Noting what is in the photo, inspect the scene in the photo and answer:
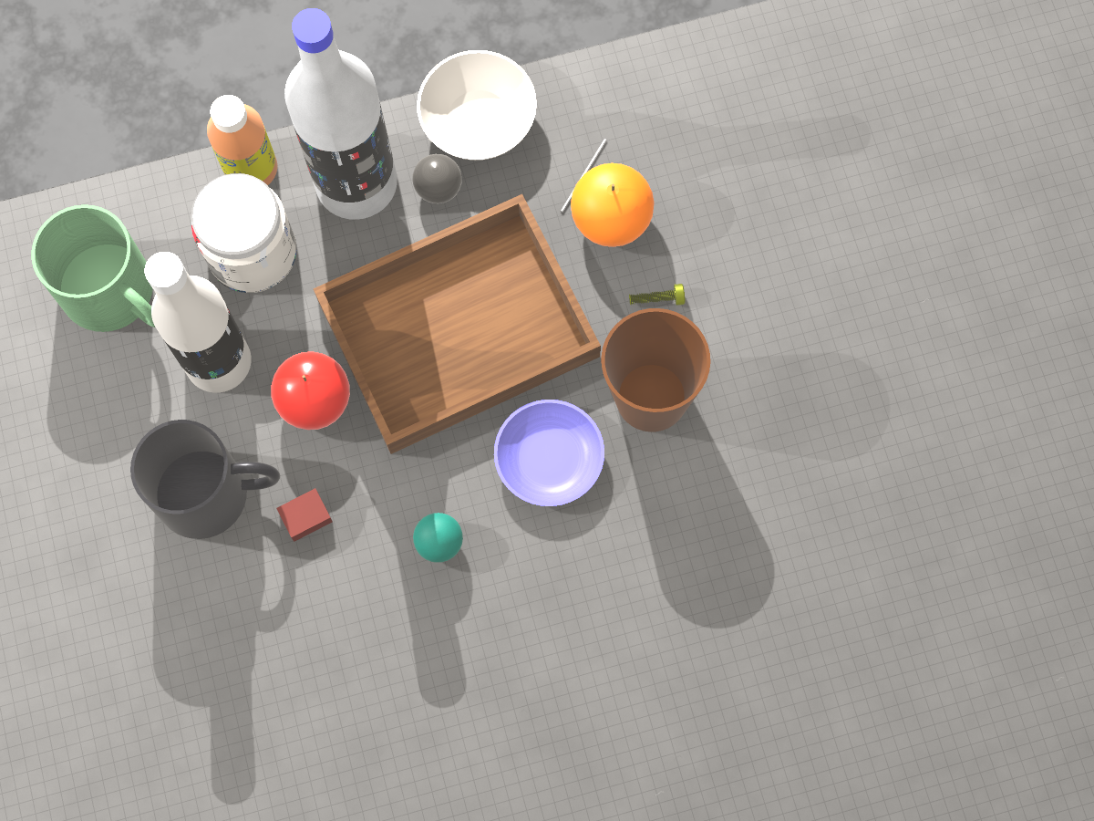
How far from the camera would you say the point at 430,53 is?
2795 mm

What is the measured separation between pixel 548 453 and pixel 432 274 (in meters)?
0.200

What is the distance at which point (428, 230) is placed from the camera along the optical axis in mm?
1752

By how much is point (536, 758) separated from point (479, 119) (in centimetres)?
59.0

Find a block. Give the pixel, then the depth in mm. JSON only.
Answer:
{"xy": [304, 514], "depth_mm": 1660}

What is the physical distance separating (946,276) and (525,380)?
15.55 inches

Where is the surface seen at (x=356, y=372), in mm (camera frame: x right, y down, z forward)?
(-167, -33, 1681)

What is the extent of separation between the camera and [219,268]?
1684 mm

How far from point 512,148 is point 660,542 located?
15.14 inches

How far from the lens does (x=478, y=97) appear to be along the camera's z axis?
1.784 m

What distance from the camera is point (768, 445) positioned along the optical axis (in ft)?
5.536

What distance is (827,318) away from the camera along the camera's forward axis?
1720 mm

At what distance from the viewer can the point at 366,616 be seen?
65.00 inches

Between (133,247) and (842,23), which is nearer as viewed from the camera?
(133,247)

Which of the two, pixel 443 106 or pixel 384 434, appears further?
pixel 443 106

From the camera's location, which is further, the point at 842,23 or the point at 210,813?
the point at 842,23

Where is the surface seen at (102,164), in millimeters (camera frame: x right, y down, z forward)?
(-640, -354, 2755)

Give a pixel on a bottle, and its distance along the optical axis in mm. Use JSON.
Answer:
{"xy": [197, 326], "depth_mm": 1566}

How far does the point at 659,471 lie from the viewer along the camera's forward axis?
1.683 meters
